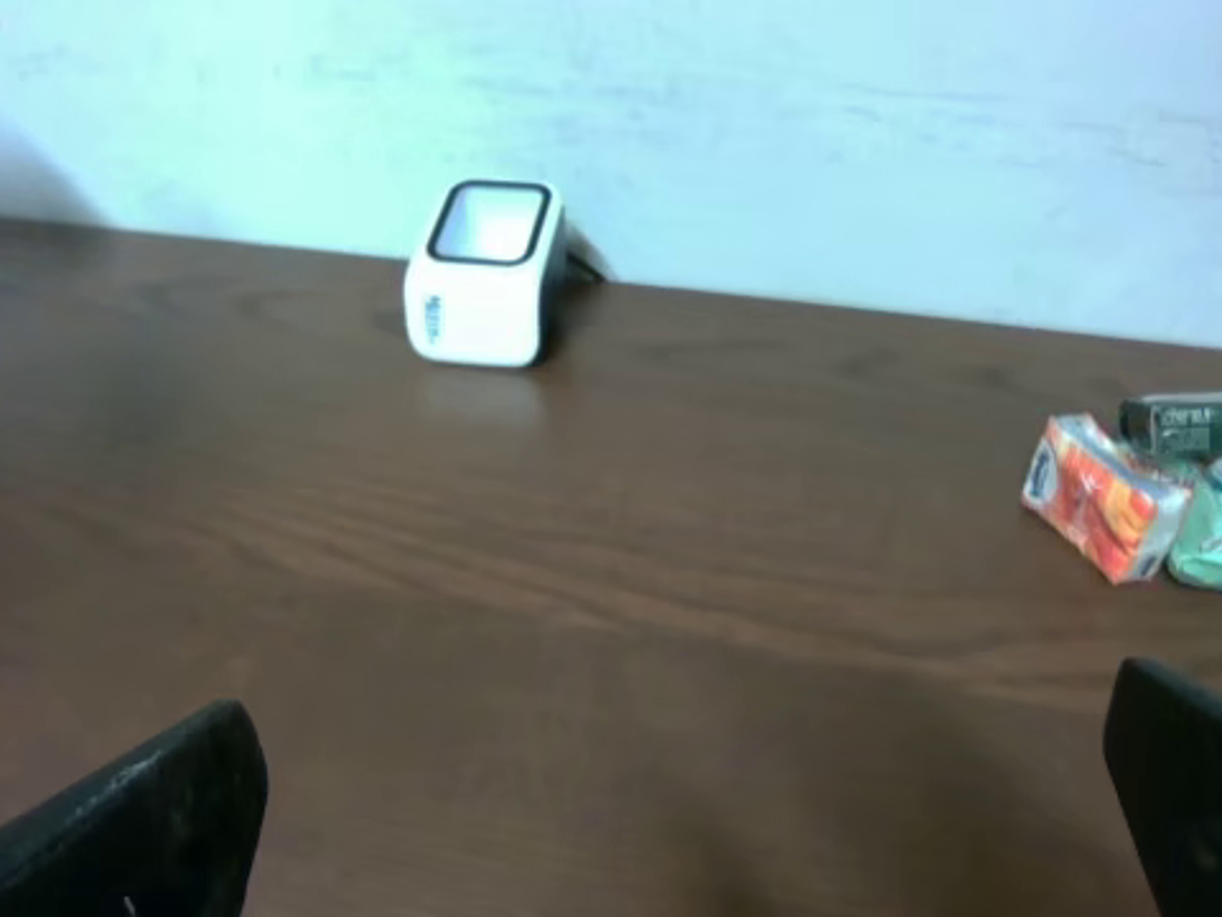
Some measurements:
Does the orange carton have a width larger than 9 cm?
No.
